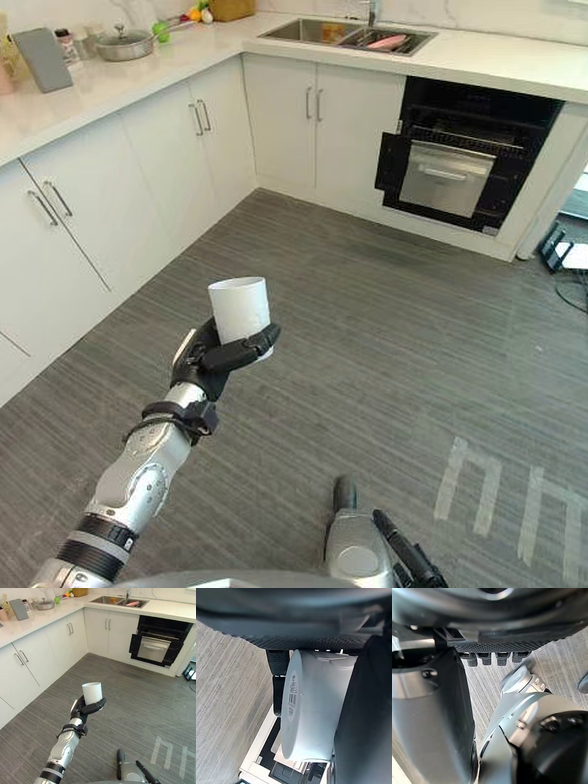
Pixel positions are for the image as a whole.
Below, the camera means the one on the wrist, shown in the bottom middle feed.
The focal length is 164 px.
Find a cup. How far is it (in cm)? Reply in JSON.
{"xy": [311, 712], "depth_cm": 8.0}
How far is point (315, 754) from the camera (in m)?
0.084
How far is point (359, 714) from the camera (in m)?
0.056
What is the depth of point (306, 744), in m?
0.083
